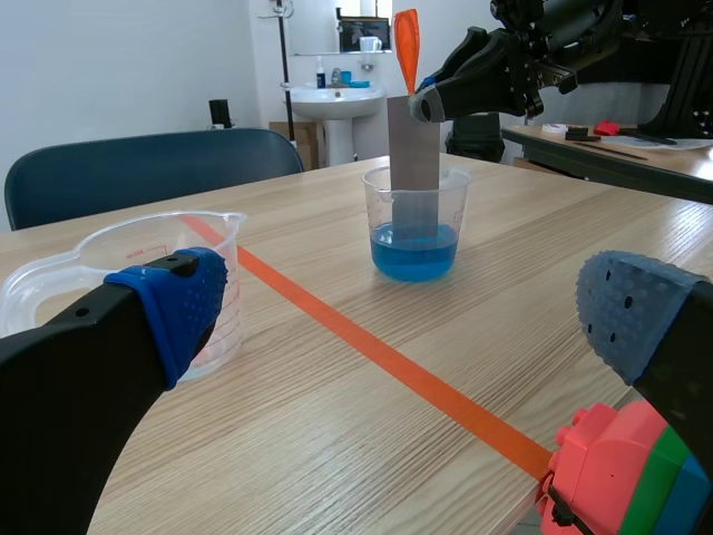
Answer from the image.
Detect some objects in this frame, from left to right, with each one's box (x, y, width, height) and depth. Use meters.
- clear cup: [0, 212, 246, 168]; 0.278 m
- blue chair: [4, 128, 300, 102]; 0.614 m
- cardboard box: [268, 121, 52, 50]; 2.651 m
- white sink: [291, 84, 94, 82]; 2.346 m
- clear cup: [360, 37, 23, 17]; 2.688 m
- clear cup: [364, 167, 108, 115]; 0.361 m
- red object: [594, 120, 27, 16]; 1.011 m

